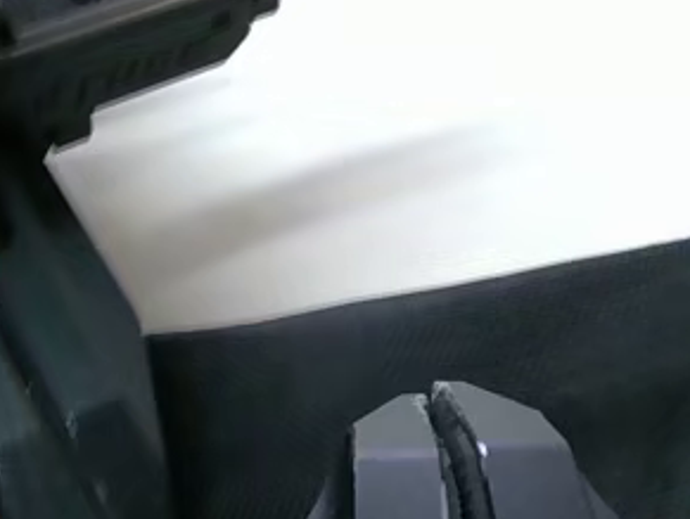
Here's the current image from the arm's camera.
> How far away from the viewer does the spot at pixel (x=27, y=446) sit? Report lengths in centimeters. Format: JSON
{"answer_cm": 10.6}
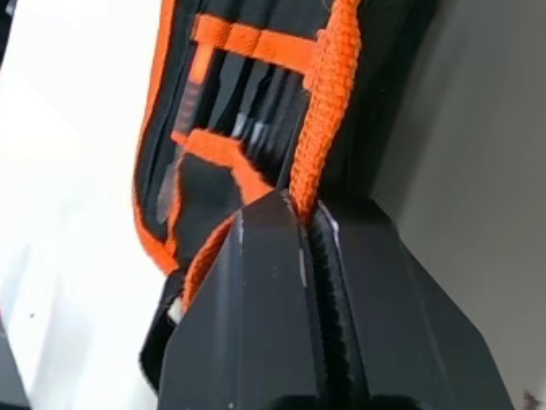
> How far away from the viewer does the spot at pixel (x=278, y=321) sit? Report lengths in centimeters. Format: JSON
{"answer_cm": 6.4}
